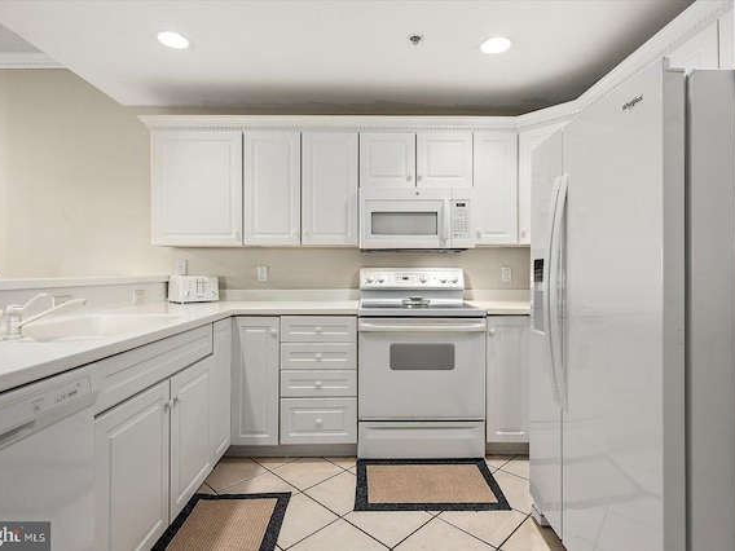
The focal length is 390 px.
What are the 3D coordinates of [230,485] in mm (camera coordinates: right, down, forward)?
(-746, 1152, 2169)

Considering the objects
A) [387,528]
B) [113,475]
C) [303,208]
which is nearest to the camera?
[113,475]

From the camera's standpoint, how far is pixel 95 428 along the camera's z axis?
1.16m

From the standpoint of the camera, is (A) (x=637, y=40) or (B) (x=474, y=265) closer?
(A) (x=637, y=40)

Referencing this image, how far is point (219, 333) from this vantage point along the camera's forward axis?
2252 mm

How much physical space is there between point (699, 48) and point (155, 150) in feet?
10.3

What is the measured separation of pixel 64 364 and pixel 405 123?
2.49 m

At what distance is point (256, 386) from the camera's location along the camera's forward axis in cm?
245

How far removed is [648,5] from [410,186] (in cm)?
158

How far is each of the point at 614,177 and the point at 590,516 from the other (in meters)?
1.10

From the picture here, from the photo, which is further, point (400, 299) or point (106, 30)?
point (400, 299)

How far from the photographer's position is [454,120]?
2.82 meters

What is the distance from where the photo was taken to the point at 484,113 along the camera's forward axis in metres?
3.15

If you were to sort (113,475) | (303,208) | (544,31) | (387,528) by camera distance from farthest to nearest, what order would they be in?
(303,208)
(544,31)
(387,528)
(113,475)

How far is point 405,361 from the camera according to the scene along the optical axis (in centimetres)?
244

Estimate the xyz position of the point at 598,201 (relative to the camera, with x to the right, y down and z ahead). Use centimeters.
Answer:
(73, -23, 122)

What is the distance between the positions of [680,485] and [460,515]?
1165 mm

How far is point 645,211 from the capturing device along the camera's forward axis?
3.36ft

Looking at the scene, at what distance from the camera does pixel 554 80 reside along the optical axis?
2.70 meters

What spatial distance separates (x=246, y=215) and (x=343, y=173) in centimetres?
76

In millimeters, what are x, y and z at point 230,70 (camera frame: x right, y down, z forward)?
(-890, -1342, 2585)

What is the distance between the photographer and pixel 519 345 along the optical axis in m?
2.49

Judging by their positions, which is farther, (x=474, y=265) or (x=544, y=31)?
(x=474, y=265)
